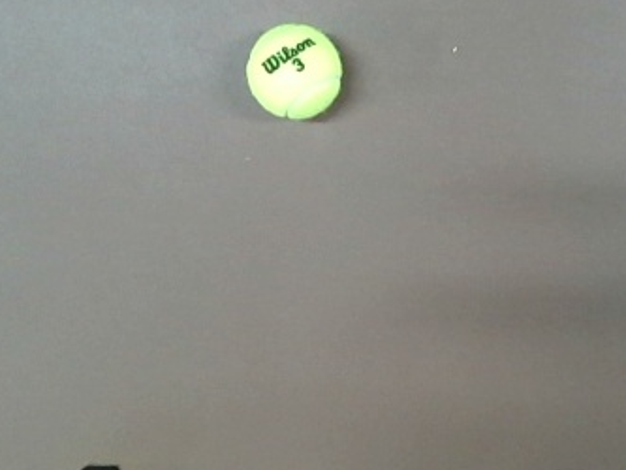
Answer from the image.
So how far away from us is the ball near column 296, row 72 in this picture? 20.1 in
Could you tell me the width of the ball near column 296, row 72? 2.7 in
